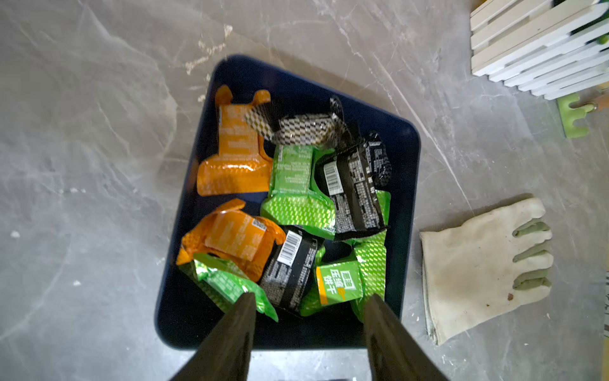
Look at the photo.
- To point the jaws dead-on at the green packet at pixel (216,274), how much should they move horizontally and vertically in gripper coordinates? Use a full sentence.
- To line the gripper up with the green packet at pixel (216,274) in its own frame, it should move 63 millimetres to the left and 32 millimetres down.
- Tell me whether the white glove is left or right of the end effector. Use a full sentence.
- Horizontally, the white glove is offset from the gripper to the right.
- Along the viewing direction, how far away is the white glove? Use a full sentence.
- The distance between the lens and the white glove is 280 millimetres.
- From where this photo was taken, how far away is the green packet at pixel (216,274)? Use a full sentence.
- The green packet at pixel (216,274) is at a depth of 150 millimetres.
